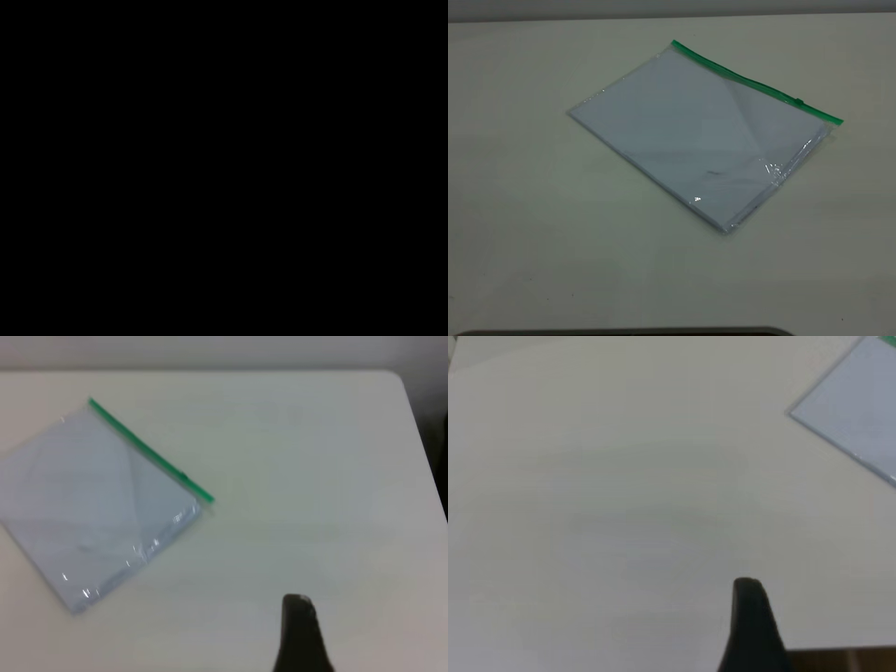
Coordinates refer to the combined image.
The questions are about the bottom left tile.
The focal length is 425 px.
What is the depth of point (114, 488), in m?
0.608
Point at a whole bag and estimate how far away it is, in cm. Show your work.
Location: (98, 504)
Opposite edges: (24, 550), (150, 449)
Apparent size = sqrt((150 - 24)^2 + (550 - 449)^2) = 161 px
Physical size: about 22.3 cm
Depth = focal length * physical size / apparent size = 425 * 22.3 / 161 = 58.9 cm
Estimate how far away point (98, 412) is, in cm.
69.8
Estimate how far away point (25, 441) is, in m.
0.669
